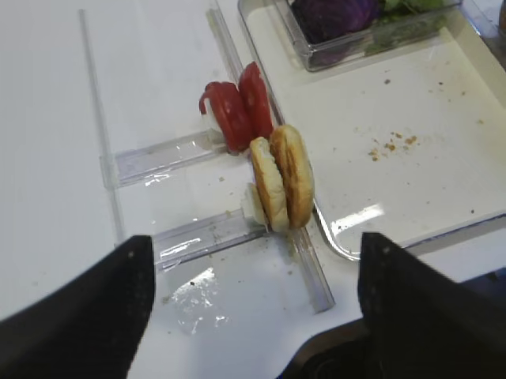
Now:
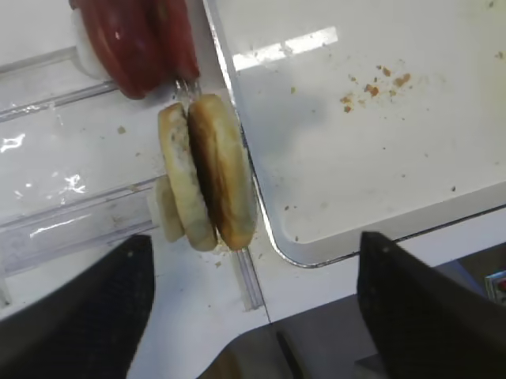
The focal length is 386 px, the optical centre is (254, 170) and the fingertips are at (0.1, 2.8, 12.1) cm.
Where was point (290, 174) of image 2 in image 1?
[339, 203]
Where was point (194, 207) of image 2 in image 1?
[276, 176]
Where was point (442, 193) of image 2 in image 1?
[463, 214]
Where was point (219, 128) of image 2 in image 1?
[288, 132]
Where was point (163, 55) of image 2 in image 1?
[252, 124]
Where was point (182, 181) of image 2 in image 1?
[267, 162]
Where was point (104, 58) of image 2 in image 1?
[221, 120]
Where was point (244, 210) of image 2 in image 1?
[307, 171]
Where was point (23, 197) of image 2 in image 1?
[155, 223]
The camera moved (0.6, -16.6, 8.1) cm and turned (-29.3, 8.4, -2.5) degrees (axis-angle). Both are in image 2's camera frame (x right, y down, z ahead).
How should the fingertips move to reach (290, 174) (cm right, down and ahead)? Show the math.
Same point in image 1: (339, 203)
Lens distortion: small
With the camera's turn undone = (339, 203) rotated by (29.3, -8.4, 2.5) degrees = (288, -1)
Shift in y = -1 - 174 = -175 px
Pixels from centre = -1 - 170 = -171 px
Depth = (focal length * move down - pixels from centre * move ahead) / shift = (386 * (-16.6) - (-171) * 8.1) / (-175) = (-6407.6 - (-1385.1)) / (-175) = -5022.5 / (-175) = 28.7 cm
Right of the camera = (x - centre x) * depth / focal length = (290 - 254) * 28.7 / 386 = 2.7 cm
Down from the camera = (y - centre y) * depth / focal length = (174 - 170) * 28.7 / 386 = 0.3 cm
From the fingertips = (right, down, depth) - fingertips = (2.7, 0.3, 28.7) - (0.1, 2.8, 12.1) = (2.6, -2.5, 16.6) cm
Between the fingers? no
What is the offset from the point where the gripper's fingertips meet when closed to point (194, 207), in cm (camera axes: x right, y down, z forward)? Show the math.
Same point in image 1: (276, 176)
Lens distortion: small
With the camera's turn undone = (276, 176) rotated by (29.3, -8.4, 2.5) degrees = (222, -40)
Shift in y = -40 - 207 = -247 px
Pixels from centre = -40 - 170 = -210 px
Depth = (focal length * move down - pixels from centre * move ahead) / shift = (386 * (-16.6) - (-210) * 8.1) / (-247) = (-6407.6 - (-1701)) / (-247) = -4706.6 / (-247) = 19.1 cm
Right of the camera = (x - centre x) * depth / focal length = (194 - 254) * 19.1 / 386 = -3.0 cm
Down from the camera = (y - centre y) * depth / focal length = (207 - 170) * 19.1 / 386 = 1.8 cm
From the fingertips = (right, down, depth) - fingertips = (-3.0, 1.8, 19.1) - (0.1, 2.8, 12.1) = (-3.1, -1.0, 7.0) cm
Between the fingers? no
